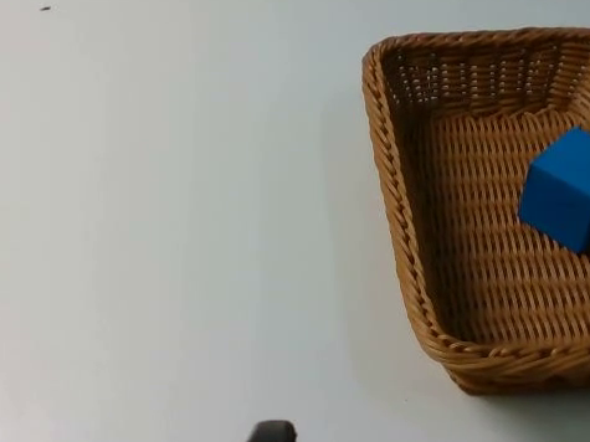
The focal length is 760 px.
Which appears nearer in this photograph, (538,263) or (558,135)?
(538,263)

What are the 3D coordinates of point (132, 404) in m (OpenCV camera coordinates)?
(-0.094, 0.107, 0.446)

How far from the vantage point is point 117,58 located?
0.681m

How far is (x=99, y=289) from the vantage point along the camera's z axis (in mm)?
505

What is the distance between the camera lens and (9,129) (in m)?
0.620

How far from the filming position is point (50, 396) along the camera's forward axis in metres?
0.452

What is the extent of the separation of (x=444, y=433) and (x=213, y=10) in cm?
47.1

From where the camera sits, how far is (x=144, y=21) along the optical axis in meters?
0.720

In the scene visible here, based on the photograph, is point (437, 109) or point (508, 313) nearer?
point (508, 313)

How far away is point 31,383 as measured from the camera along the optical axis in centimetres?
45.9

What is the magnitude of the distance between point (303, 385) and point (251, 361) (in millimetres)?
36

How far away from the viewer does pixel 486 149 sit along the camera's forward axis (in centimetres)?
57.1

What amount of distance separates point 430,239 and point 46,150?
30.3cm

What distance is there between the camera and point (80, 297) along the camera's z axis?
502 mm

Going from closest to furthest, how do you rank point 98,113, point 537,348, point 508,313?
point 537,348, point 508,313, point 98,113

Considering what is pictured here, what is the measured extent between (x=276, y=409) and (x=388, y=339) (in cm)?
8.3

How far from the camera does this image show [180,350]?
1.541 ft

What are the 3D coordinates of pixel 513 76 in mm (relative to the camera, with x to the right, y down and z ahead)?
(168, -111, 586)

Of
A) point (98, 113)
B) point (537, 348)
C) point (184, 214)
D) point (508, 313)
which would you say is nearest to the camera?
point (537, 348)

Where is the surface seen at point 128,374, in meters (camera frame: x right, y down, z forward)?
(-0.099, 0.092, 0.459)

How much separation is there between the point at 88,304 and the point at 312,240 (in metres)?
0.153

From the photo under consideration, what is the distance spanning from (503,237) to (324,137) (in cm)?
16.9
